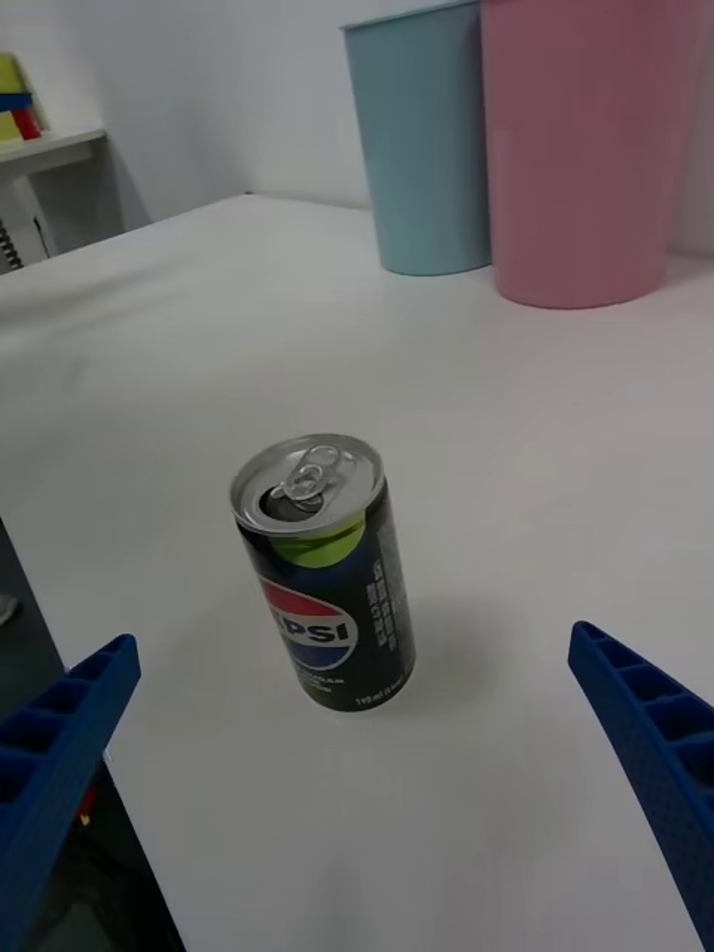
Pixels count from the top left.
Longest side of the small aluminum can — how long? ~4.3 inches
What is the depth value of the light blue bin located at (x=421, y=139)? ~20.7 inches
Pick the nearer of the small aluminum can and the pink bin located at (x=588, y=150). The small aluminum can
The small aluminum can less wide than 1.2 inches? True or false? False
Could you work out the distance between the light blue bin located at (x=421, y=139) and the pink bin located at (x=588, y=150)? ~6.6 inches
